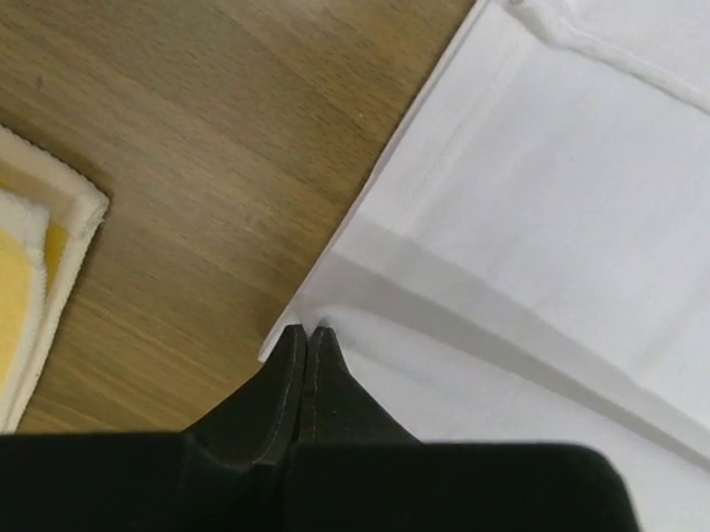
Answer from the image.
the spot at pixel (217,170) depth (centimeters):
18.3
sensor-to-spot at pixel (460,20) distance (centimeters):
16.8
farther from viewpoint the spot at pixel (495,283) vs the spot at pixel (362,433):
spot at pixel (495,283)
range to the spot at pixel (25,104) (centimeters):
17.3
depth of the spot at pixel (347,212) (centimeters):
18.9
